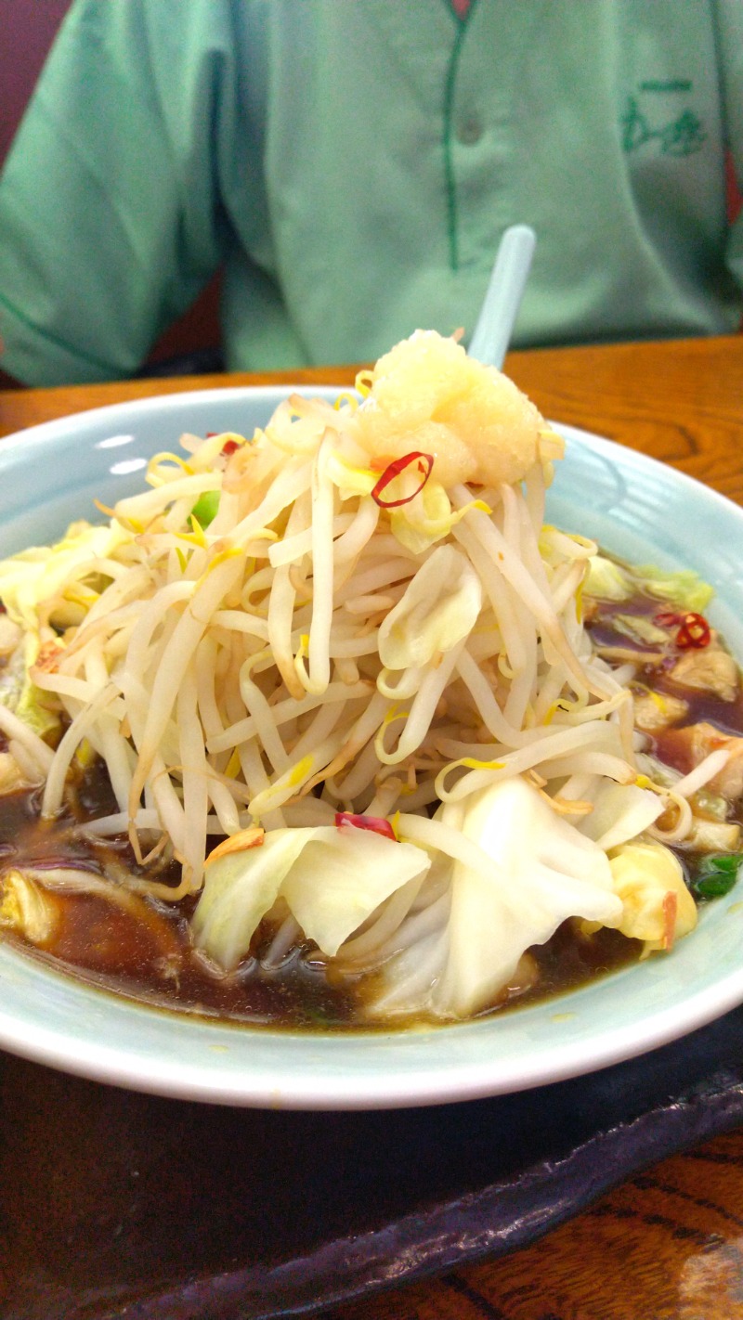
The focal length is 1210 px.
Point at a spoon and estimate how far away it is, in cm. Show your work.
Pixel: (503, 296)
Endpoints: (485, 362), (523, 225)
Size in pixels = sqrt((523 - 485)^2 + (362 - 225)^2) = 142 px
Real size: about 6.0 cm
Distance = focal length * real size / size in pixels = 1210 * 6.0 / 142 = 51.1 cm
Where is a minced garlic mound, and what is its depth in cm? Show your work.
Pixel: (450, 415)
Endpoints: (371, 378), (553, 454)
Size in pixels = sqrt((553 - 371)^2 + (454 - 378)^2) = 197 px
Real size: about 5.8 cm
Distance = focal length * real size / size in pixels = 1210 * 5.8 / 197 = 35.6 cm
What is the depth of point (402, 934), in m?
0.336
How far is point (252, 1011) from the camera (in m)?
0.320
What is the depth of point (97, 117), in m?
0.693
